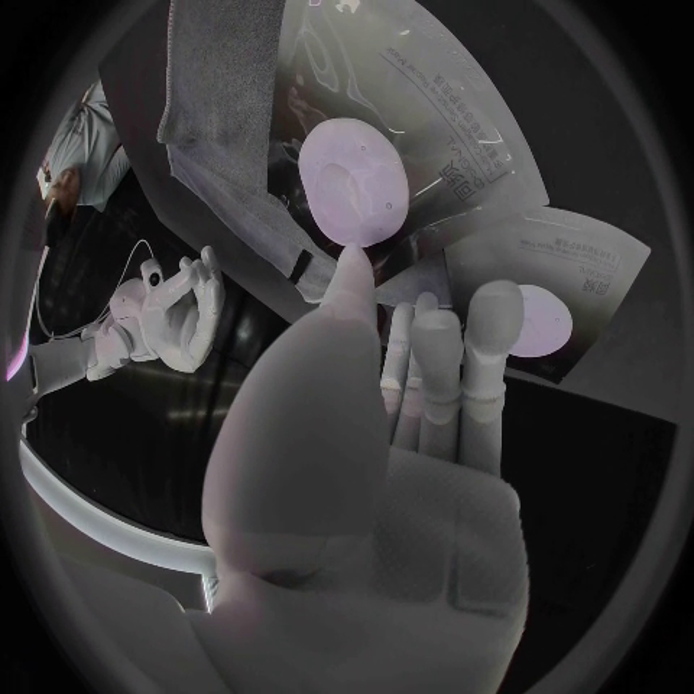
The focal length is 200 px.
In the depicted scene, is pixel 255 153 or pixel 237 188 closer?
pixel 255 153

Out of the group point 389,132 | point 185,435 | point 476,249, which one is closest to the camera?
point 389,132

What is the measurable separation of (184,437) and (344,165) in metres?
1.408

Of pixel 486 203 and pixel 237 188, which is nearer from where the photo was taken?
pixel 486 203

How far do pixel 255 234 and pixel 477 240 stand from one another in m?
0.264

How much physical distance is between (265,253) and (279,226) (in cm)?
9.9

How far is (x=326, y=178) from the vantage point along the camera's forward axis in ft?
0.386

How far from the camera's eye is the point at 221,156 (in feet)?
0.423

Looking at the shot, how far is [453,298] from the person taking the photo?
6.10 inches

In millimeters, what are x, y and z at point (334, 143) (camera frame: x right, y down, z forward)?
(-9, -98, 93)

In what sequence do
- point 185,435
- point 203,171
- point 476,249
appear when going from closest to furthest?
point 476,249 < point 203,171 < point 185,435

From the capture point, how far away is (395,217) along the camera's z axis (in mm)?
118

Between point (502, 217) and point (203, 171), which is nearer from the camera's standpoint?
point (502, 217)

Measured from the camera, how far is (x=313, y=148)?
10.1 centimetres

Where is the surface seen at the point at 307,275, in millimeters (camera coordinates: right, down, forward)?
(-60, -83, 268)

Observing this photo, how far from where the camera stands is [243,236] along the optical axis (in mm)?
259

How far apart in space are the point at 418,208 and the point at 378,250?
0.050 meters

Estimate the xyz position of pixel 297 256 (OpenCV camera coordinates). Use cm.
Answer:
(-7.0, -9.7, 24.4)

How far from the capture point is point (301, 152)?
0.352 ft

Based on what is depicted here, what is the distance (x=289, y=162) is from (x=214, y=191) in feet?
0.491

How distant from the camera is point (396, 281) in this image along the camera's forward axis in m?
0.185

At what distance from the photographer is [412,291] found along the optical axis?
0.609 ft

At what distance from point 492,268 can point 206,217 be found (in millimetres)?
420
